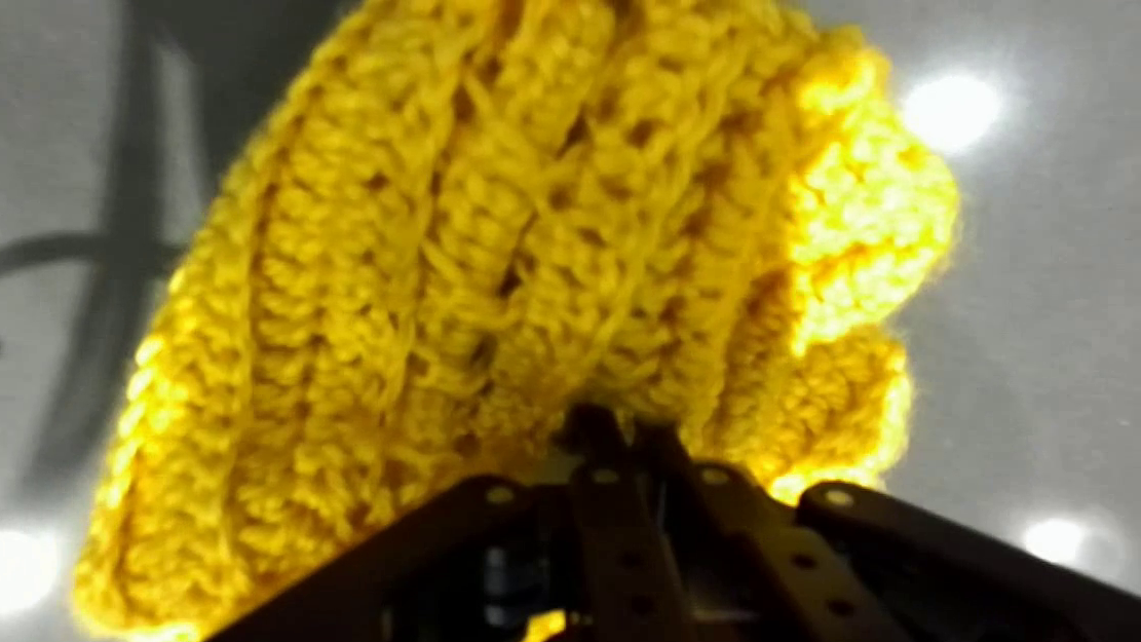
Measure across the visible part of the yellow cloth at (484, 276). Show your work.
Actual size ≈ 14.8 cm
Endpoints: (135, 372), (930, 155)
Apparent size = √((930 − 135)² + (372 − 155)²) = 824 px
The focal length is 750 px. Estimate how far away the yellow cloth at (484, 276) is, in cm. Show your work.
Distance from the camera = focal length × actual size / apparent size = 750 × 14.8 / 824 = 13.5 cm
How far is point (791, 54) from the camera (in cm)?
13.0
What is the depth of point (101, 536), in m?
0.135
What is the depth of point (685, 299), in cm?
13.8
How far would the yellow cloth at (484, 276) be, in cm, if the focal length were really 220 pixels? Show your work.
Distance from the camera = focal length × actual size / apparent size = 220 × 14.8 / 824 = 4.0 cm
